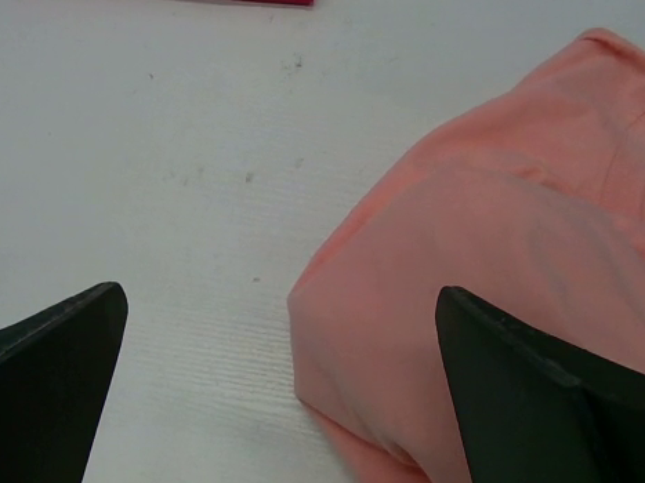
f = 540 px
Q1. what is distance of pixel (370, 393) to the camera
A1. About 19.3 centimeters

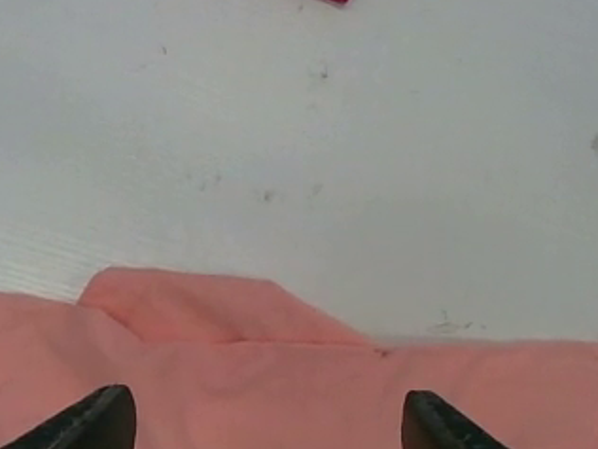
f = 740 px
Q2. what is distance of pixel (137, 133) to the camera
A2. About 41.8 centimeters

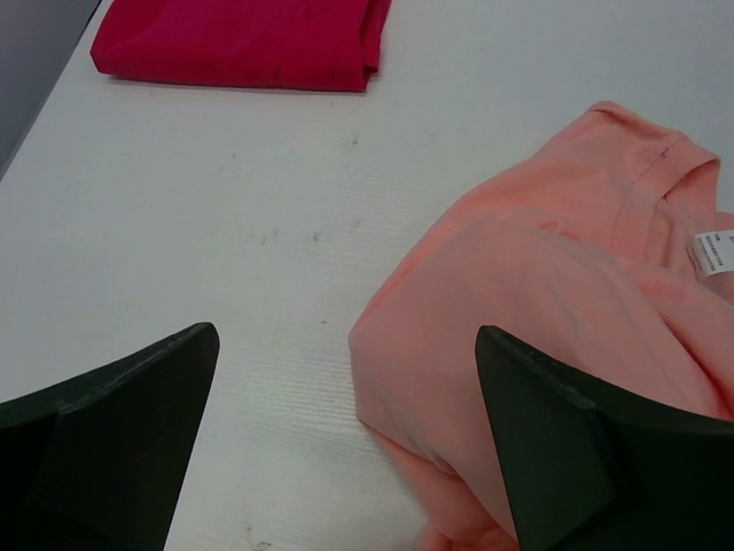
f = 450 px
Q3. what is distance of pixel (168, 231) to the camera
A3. About 32.8 centimeters

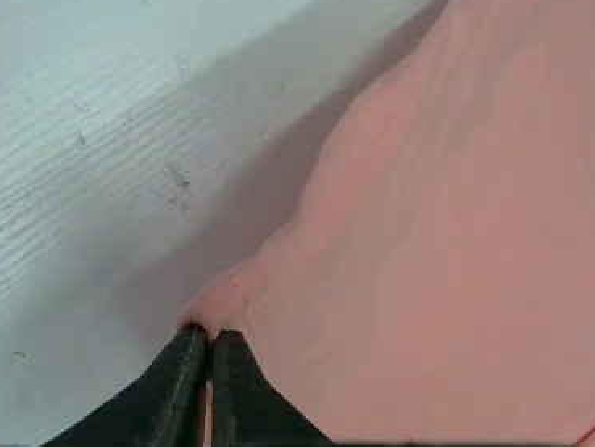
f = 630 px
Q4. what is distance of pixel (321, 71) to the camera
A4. About 27.6 centimeters

